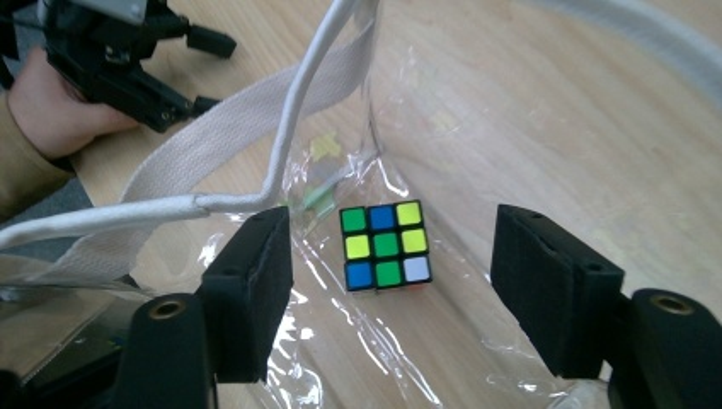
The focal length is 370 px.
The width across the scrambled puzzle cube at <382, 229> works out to 54mm.
